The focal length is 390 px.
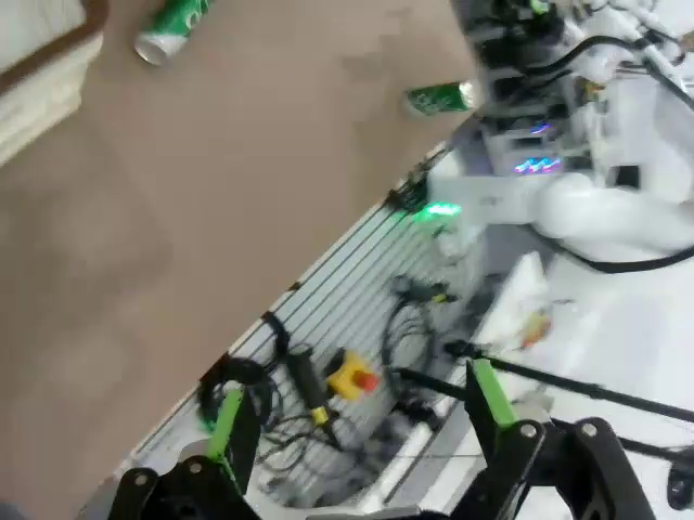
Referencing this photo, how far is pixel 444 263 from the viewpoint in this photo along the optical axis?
1009 mm

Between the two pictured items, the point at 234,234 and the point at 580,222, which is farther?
the point at 580,222

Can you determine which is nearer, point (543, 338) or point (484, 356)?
point (484, 356)

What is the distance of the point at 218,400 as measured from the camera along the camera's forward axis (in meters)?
0.601

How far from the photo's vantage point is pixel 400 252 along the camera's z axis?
2.948ft

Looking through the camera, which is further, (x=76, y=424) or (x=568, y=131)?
(x=568, y=131)

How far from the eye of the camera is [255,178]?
1.607 ft

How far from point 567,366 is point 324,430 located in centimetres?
73.6

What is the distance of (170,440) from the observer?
568mm

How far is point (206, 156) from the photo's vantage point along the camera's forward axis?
44.0cm

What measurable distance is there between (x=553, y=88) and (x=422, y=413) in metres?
2.186

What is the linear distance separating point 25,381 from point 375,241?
0.694 meters

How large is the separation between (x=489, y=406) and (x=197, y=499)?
0.085 meters

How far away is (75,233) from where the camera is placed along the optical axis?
1.138 ft

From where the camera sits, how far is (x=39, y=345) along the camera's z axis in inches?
12.91

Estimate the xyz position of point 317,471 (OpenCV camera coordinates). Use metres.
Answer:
(-0.070, 0.449, 0.782)

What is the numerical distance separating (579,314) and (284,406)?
0.934m

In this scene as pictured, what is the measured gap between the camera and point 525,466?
80 mm

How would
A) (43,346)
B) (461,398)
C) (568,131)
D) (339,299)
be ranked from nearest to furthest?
(43,346)
(461,398)
(339,299)
(568,131)

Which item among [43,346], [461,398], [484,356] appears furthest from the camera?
[484,356]

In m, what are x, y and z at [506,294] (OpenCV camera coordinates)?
(0.456, 0.079, 1.078)

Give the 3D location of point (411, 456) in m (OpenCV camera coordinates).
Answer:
(0.150, 0.456, 0.865)

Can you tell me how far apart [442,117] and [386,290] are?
0.397m
